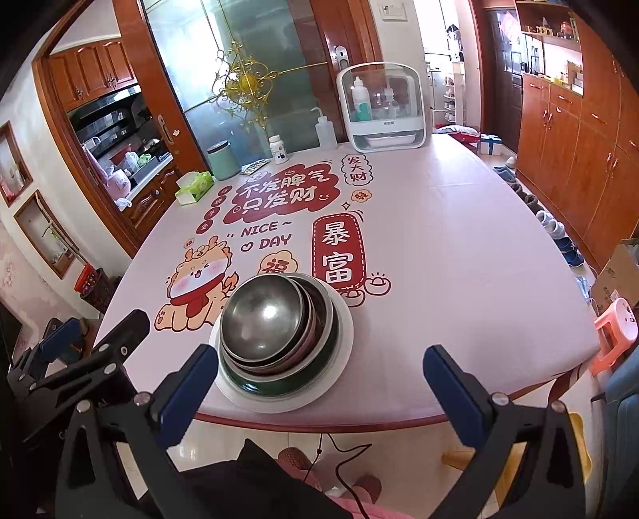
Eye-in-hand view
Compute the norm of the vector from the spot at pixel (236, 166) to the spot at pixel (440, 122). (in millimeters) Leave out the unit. 3138
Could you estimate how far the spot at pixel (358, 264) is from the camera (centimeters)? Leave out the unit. 41.8
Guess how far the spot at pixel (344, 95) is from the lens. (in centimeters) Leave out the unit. 58.0
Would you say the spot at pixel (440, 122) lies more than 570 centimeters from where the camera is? nope
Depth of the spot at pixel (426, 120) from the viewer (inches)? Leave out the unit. 24.7
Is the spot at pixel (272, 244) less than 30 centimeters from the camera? nope
